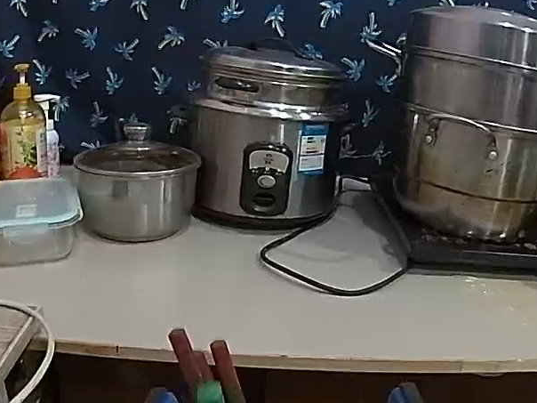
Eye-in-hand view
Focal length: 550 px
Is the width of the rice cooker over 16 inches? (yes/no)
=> no
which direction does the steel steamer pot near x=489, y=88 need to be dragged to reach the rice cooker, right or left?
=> left
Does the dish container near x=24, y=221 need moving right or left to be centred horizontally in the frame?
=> right
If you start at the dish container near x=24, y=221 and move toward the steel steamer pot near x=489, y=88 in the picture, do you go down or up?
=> up
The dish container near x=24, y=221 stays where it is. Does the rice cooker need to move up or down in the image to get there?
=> down
